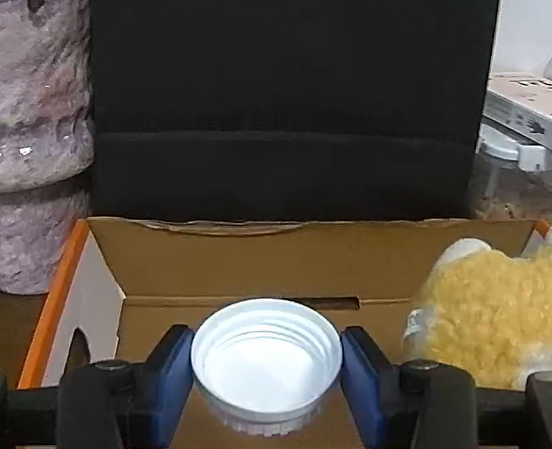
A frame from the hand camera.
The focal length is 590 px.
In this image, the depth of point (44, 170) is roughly 34.5 centimeters.
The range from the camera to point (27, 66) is 31.2 centimeters.
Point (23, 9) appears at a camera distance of 29.7 centimeters.
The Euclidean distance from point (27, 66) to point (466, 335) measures 28.2 centimeters.
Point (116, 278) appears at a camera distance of 39.0 centimeters.
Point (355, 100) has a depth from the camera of 35.8 centimeters.
